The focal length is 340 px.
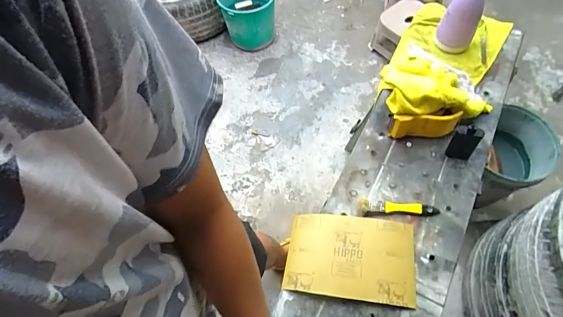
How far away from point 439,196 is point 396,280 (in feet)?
0.598

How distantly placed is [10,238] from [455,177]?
669mm

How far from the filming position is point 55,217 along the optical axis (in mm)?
161

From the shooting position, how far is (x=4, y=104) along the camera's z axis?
0.134m

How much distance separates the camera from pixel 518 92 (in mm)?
1547

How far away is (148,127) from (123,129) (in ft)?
0.053

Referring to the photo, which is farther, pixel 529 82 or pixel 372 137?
pixel 529 82

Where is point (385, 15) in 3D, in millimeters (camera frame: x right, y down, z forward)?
(494, -673, 1553)

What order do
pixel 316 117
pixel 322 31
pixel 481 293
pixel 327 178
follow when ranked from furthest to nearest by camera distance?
pixel 322 31
pixel 316 117
pixel 327 178
pixel 481 293

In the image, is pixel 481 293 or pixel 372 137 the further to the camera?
pixel 481 293

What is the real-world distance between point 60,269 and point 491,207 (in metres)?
1.464

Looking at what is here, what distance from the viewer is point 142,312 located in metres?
0.276

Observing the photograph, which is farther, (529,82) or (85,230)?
(529,82)

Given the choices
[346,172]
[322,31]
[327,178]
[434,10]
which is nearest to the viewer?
[346,172]

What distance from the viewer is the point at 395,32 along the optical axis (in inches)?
62.18

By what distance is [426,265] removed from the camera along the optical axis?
0.576m

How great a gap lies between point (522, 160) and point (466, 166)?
740 millimetres

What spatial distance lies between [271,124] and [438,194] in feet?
3.223

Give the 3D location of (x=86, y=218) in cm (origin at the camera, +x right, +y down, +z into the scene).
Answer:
(-9.8, 3.0, 17.6)

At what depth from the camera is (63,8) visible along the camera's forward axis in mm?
142

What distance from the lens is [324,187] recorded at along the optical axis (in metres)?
1.360

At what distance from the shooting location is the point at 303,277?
0.575 metres

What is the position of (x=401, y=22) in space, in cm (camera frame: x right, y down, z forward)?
(56.5, -63.6, 154.5)
